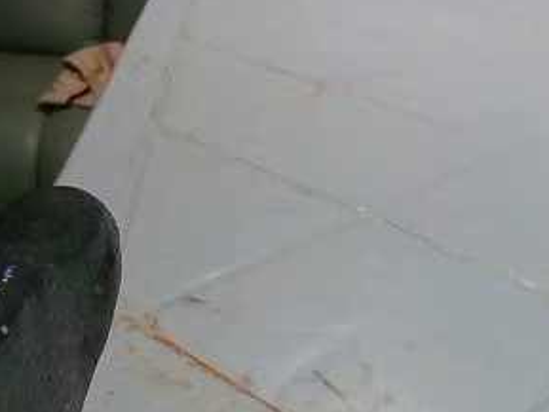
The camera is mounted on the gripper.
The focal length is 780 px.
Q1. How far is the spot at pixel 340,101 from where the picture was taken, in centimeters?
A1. Approximately 45.0 centimeters.

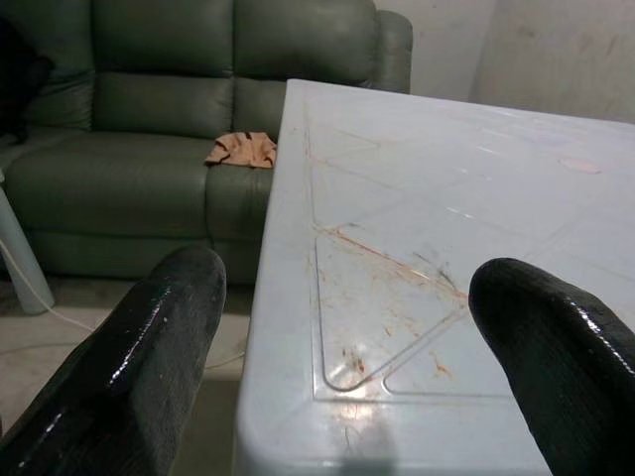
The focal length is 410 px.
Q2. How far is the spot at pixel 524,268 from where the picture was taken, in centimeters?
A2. Approximately 9.0 centimeters.

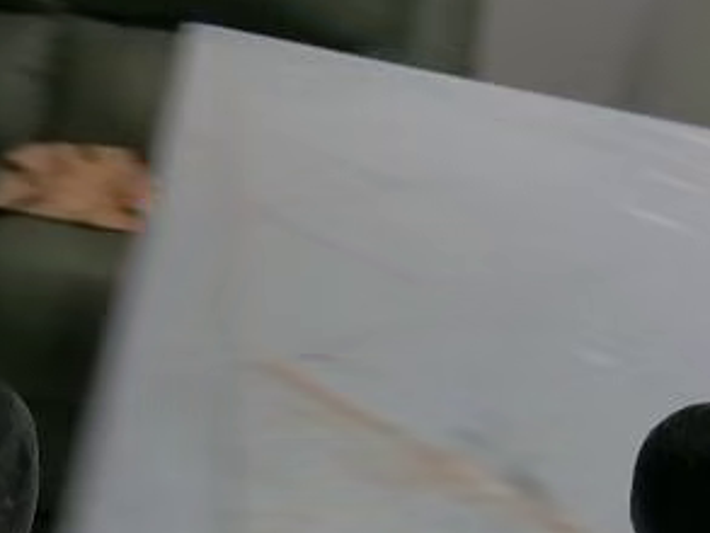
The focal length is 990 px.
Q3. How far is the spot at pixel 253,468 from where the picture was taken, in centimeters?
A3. Approximately 25.5 centimeters.

